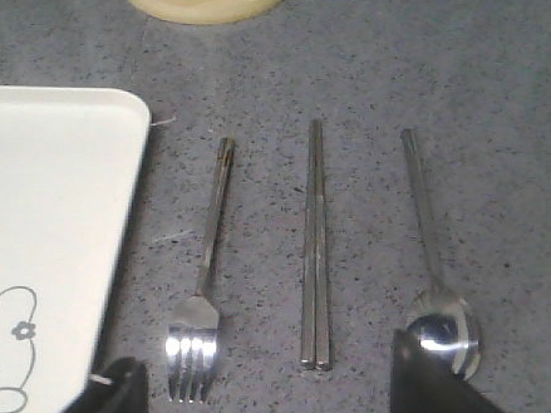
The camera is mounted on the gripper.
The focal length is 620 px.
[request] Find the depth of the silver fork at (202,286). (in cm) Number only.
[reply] 33.0
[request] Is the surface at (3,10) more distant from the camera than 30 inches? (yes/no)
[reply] no
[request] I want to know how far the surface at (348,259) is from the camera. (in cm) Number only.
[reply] 34.4
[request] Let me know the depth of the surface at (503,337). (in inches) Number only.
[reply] 12.3
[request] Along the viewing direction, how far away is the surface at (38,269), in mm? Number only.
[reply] 335
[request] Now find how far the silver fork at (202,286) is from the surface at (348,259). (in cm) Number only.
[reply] 8.2
